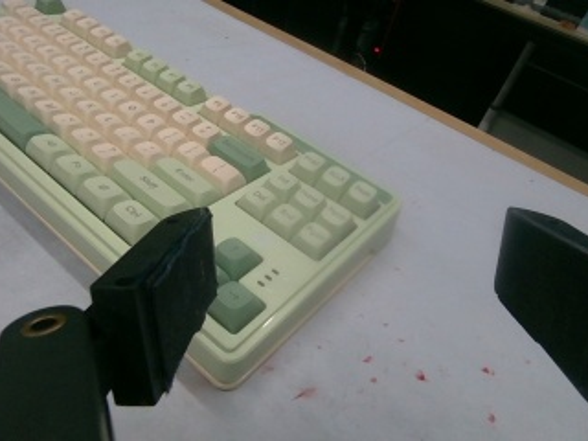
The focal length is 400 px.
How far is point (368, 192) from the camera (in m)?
0.23
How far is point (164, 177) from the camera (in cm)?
21.6
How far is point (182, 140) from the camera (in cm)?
24.1
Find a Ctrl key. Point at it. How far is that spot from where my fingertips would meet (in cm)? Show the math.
Where the fingertips would meet: at (356, 243), depth ~ 11.2 cm
Ctrl key: at (131, 219), depth ~ 18.5 cm
Forward = object depth - fingertip depth = 18.5 - 11.2 = 7.3 cm
Right of the fingertips ~ -9.9 cm
Down from the fingertips ~ -0.7 cm
Total distance = sqrt(forward**2 + right**2 + down**2) = sqrt(7.3**2 + (-9.9)**2 + (-0.7)**2) = 12.3 cm
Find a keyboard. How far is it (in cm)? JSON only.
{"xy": [118, 147], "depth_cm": 22.9}
